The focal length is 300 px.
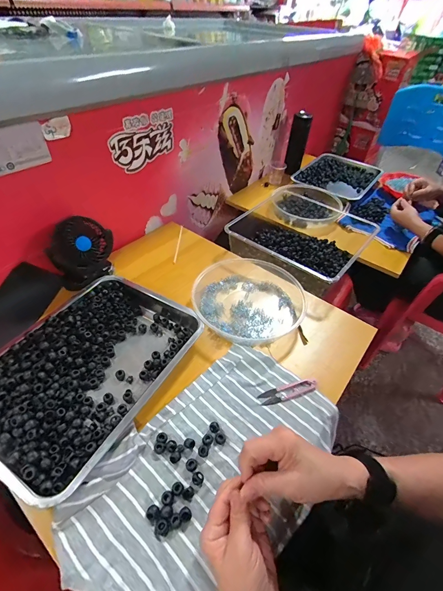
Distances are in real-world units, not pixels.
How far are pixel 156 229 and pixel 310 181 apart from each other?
0.625 meters

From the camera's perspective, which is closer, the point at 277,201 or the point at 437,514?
the point at 437,514

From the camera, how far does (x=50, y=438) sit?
40.9 cm

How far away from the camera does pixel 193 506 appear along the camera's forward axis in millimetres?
375

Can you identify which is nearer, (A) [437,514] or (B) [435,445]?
(A) [437,514]

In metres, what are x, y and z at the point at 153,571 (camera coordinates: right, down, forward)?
(-0.076, 0.309, 0.332)

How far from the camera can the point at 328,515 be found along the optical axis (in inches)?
14.14

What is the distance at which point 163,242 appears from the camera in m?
0.772

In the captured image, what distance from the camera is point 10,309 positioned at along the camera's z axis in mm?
575

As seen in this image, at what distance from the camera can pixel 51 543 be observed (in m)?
0.343

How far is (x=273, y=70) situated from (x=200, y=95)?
0.901ft

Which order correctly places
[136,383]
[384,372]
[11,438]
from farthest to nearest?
1. [384,372]
2. [136,383]
3. [11,438]

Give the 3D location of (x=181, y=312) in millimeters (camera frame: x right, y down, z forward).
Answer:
(-76, 32, 566)

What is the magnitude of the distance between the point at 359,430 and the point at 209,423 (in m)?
0.779

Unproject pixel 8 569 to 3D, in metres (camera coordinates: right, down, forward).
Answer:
(-0.315, 0.405, 0.439)

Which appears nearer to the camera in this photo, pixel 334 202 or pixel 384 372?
pixel 334 202

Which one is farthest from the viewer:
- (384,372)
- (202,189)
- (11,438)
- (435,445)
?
(384,372)

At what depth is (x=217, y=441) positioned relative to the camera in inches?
16.88

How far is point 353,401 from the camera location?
1.056m

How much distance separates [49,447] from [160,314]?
27.6 centimetres

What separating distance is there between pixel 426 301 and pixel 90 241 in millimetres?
945

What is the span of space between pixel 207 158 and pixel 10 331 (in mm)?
653

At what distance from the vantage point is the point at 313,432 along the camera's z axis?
0.453 metres
